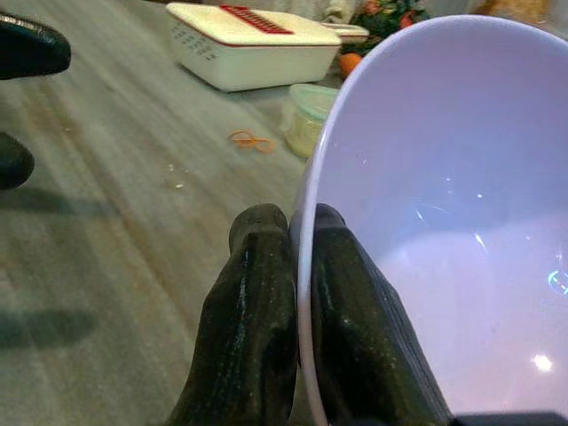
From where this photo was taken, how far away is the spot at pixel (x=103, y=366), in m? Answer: 0.138 metres.
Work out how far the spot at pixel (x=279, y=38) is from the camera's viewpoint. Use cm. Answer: 34.9 centimetres.
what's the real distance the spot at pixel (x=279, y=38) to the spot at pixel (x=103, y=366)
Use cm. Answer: 31.6 centimetres.
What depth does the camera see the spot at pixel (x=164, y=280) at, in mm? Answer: 174 millimetres.
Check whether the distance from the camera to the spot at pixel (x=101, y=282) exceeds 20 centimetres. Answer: No.
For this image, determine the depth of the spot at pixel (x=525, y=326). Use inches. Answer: 5.5 inches.
